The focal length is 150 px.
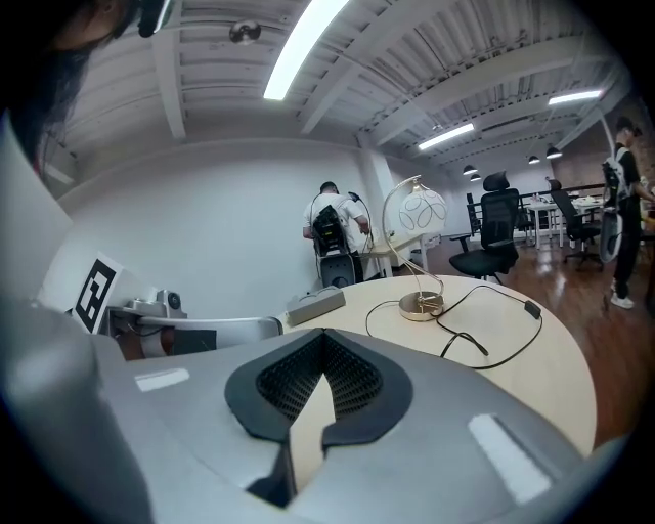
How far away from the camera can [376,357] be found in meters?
0.070

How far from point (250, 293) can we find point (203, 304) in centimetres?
51.7

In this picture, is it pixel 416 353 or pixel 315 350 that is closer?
pixel 416 353

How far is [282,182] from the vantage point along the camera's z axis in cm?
183.7

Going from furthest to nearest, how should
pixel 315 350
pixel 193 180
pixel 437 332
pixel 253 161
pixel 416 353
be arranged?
1. pixel 253 161
2. pixel 193 180
3. pixel 437 332
4. pixel 315 350
5. pixel 416 353

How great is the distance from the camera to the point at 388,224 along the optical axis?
265.4cm

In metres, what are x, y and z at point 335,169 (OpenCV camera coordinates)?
(0.111, -1.455, 2.318)

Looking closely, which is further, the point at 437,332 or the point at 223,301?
the point at 223,301

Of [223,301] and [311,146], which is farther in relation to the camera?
[311,146]

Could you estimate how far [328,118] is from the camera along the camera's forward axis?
2.033m

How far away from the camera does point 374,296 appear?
64.2 centimetres

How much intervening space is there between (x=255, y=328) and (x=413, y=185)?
453 millimetres

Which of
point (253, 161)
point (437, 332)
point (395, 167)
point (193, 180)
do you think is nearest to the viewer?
point (437, 332)

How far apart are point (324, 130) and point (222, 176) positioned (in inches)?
72.89

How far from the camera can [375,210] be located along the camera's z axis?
274.4cm

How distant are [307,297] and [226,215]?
1.442 metres

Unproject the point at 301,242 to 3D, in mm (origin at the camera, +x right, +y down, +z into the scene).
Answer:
(-343, -209, 1941)

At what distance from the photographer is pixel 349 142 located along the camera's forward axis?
2.490 meters

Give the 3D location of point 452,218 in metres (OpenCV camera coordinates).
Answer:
(4.006, -1.287, 4.109)

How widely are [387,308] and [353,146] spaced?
306.1 centimetres

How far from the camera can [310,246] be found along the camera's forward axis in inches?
78.94

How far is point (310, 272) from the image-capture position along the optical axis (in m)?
1.984

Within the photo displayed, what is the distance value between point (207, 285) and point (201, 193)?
38.31 inches
